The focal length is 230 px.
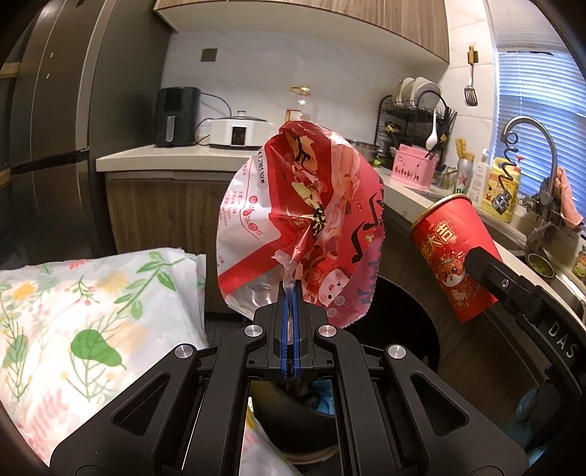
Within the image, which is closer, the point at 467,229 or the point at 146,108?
the point at 467,229

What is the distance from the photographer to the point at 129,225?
2.363ft

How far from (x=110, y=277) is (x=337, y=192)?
41.9cm

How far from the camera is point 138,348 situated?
206mm

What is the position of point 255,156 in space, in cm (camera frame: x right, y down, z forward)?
(-2.4, -5.3, 14.8)

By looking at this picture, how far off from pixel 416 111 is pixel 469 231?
3.429ft

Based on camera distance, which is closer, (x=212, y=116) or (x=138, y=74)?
(x=138, y=74)

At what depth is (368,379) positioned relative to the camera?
0.05m

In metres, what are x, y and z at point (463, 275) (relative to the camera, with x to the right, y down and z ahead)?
(0.116, 0.028, 0.114)

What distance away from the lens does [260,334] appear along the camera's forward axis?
7.7 centimetres

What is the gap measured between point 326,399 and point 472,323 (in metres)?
0.27

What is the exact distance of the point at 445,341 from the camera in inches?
12.18

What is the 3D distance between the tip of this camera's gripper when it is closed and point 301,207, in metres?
0.05

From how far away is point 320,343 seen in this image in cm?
7.6

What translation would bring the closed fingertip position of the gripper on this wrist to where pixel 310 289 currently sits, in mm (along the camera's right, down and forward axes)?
(12, -1, 0)

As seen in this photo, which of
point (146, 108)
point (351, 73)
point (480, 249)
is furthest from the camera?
point (351, 73)

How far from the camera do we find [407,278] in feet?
1.53

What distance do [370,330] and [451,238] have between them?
0.774 ft

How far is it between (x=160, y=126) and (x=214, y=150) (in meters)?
0.33

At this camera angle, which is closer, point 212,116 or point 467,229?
point 467,229

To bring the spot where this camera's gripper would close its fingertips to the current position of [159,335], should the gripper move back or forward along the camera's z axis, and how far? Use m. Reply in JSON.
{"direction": "forward", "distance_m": 0.107}

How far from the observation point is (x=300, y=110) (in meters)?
0.93

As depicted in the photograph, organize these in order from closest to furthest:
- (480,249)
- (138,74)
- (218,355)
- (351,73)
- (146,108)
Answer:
(218,355)
(480,249)
(138,74)
(146,108)
(351,73)

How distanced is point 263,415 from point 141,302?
0.804 feet

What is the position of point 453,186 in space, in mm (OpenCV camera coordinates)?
(744, -213, 802)

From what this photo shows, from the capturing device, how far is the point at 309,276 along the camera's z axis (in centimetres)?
13.3

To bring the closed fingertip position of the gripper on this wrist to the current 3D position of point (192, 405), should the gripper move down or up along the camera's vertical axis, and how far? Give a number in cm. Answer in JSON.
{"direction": "down", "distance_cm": 2.1}
